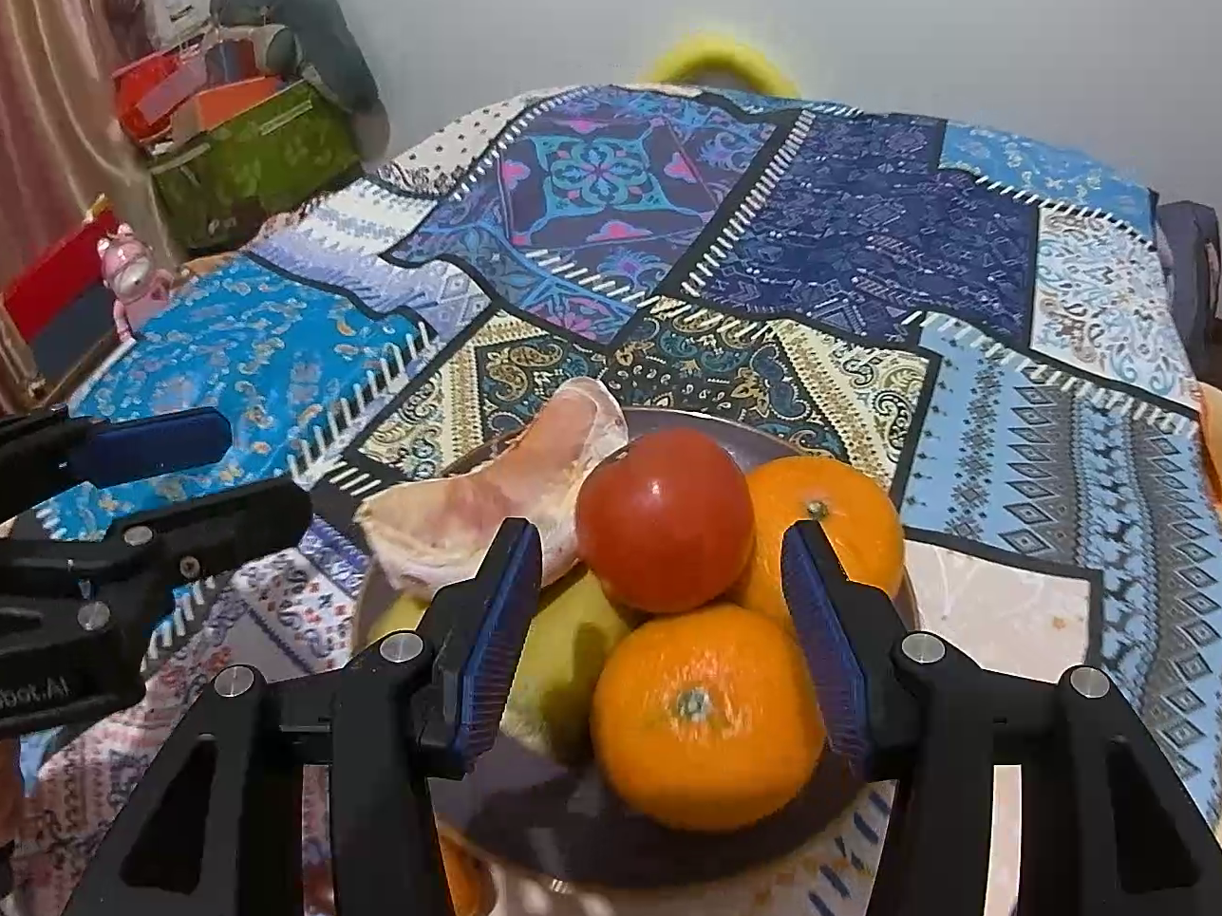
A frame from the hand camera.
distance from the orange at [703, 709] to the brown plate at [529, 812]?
6.9 cm
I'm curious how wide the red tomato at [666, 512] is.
4.7 cm
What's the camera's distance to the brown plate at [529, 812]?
13.7 cm
